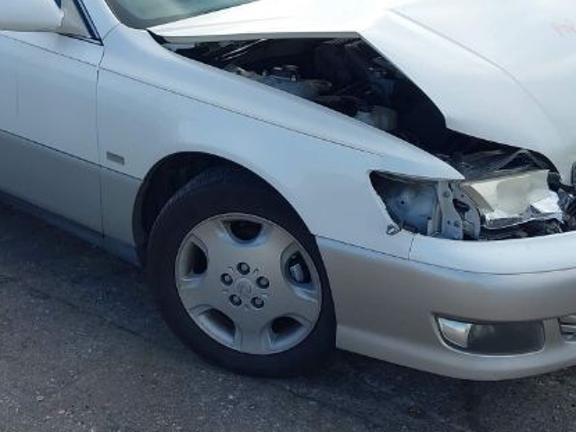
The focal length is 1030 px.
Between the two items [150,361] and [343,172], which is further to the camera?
[150,361]

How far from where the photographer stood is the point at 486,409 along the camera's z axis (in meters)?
3.47

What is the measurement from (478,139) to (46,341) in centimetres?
174

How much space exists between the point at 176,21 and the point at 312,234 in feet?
3.41

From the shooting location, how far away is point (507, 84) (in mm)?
3238

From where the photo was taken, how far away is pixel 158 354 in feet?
12.3

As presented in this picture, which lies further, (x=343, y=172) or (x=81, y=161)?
(x=81, y=161)

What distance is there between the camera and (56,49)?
375cm

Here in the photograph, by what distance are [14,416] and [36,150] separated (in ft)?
3.44

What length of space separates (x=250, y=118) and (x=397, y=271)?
0.69 m

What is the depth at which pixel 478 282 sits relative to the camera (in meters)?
2.96

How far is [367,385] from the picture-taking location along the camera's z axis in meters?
3.58

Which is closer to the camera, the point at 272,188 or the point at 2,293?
the point at 272,188

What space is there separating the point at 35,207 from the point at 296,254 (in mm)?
1297

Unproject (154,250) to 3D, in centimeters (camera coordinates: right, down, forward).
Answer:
(-47, 12, 359)

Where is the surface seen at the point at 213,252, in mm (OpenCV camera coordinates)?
(-253, 121, 3465)

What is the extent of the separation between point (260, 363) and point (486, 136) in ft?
3.59

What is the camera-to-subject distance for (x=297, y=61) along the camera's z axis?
3.92 meters

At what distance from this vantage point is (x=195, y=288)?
3554 mm

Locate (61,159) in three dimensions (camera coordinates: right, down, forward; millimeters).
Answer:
(-850, -214, 3832)

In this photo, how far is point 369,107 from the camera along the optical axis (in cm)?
354
